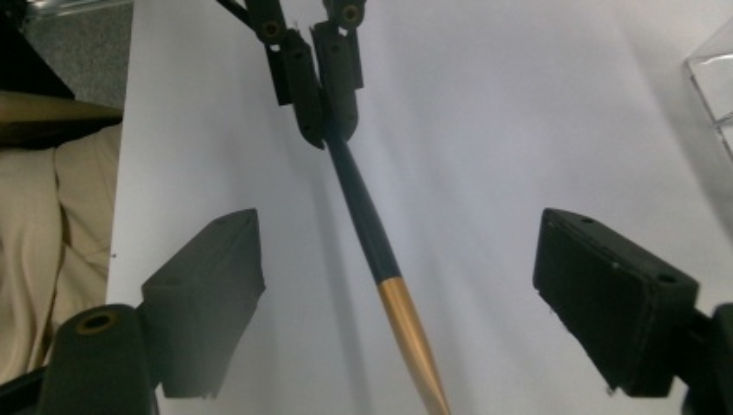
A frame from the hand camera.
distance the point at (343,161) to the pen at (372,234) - 0.04 metres.
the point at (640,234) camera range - 0.18 metres.
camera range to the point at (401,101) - 0.21 metres.
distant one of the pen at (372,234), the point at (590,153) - The point at (590,153).
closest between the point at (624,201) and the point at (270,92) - The point at (624,201).
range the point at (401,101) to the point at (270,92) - 0.08 metres.
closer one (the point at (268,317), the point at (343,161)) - The point at (343,161).
